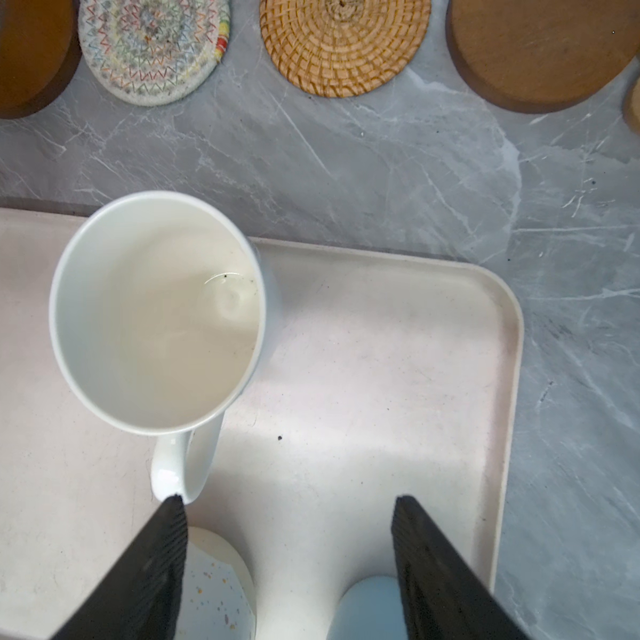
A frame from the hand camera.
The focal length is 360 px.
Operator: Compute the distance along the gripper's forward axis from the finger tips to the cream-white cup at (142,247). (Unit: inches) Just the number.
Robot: 3.6
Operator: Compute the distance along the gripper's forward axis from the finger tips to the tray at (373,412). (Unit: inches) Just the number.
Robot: 4.2
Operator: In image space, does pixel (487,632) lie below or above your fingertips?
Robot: below
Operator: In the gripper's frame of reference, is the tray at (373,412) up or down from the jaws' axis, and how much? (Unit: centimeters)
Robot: 6.3 down
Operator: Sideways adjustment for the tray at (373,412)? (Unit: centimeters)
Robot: 4.9 to the right
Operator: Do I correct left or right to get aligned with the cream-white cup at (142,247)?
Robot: left
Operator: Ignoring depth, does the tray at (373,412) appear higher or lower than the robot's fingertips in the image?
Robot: higher
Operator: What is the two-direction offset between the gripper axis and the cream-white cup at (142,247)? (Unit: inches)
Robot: 2.6 to the left, then 1.6 up
